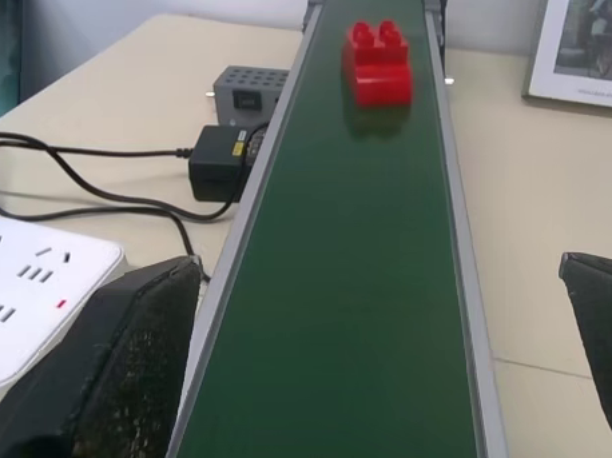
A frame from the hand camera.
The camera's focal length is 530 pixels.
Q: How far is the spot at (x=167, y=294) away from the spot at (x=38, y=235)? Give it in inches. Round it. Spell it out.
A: Ten inches.
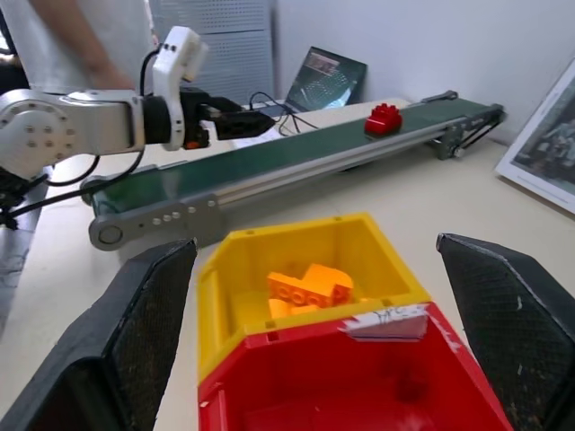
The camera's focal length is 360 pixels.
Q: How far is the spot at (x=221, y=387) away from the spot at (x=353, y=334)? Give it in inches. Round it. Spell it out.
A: Four inches.
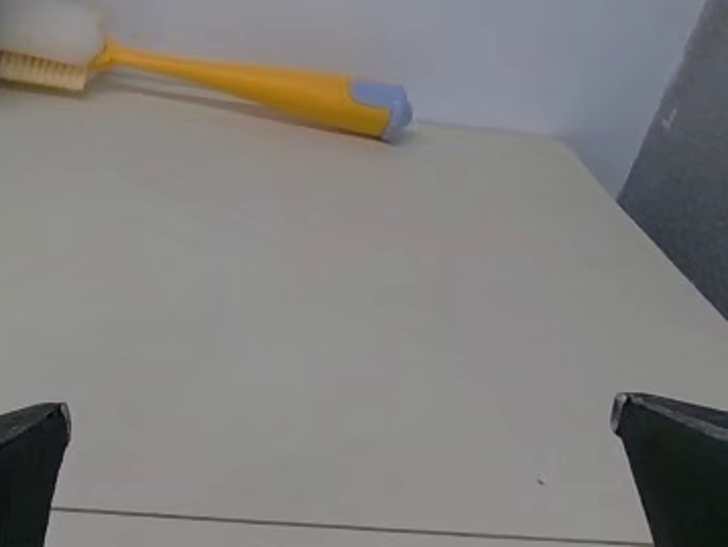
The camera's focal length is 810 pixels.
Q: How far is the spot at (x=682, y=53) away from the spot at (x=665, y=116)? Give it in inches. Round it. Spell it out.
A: Two inches.
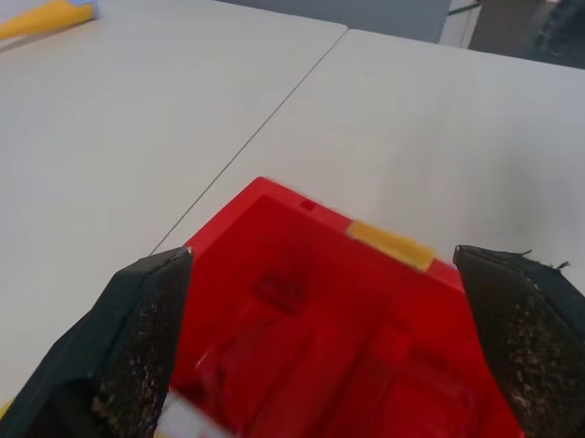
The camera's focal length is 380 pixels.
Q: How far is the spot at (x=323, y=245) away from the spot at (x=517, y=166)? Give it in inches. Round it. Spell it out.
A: Ten inches.
